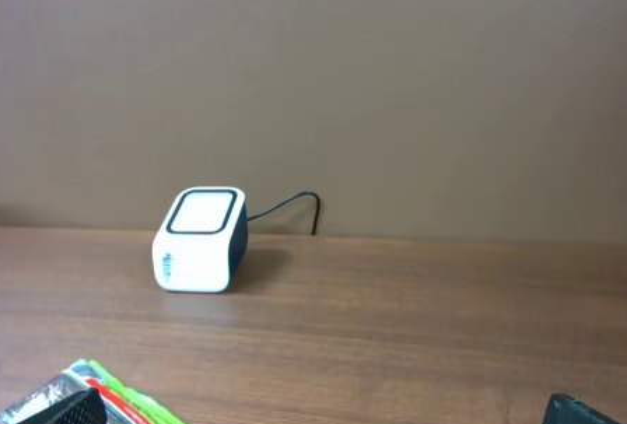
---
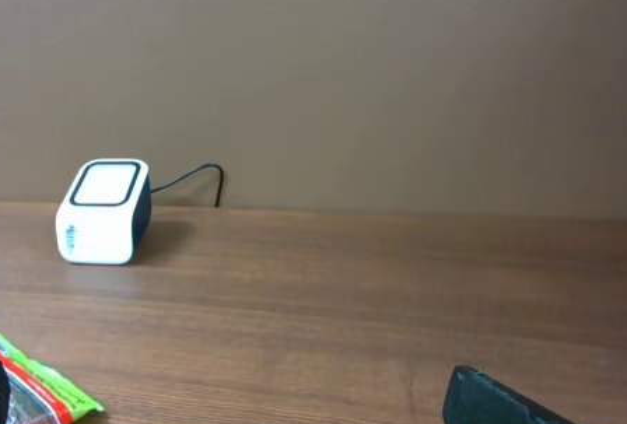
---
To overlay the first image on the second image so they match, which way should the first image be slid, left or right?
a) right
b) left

b

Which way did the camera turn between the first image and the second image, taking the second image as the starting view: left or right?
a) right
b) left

b

